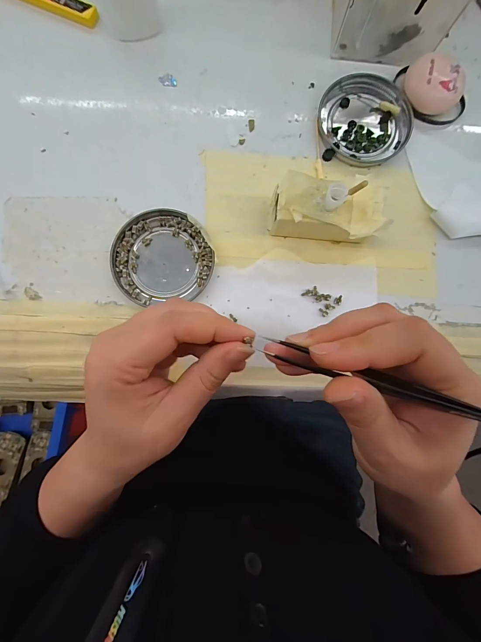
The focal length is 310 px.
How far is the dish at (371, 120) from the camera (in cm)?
26.4
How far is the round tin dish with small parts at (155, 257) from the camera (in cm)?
24.8
